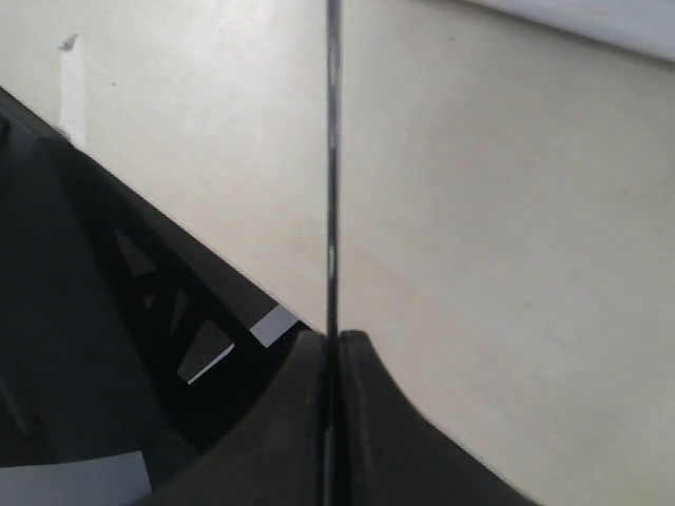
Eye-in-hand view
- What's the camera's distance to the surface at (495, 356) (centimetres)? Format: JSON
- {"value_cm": 19.6}
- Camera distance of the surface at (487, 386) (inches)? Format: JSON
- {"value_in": 7.8}
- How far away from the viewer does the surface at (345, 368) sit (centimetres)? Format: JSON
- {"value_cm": 9.7}
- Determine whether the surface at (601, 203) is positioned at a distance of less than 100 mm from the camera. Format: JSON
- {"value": false}
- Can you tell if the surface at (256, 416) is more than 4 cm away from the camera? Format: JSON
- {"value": true}
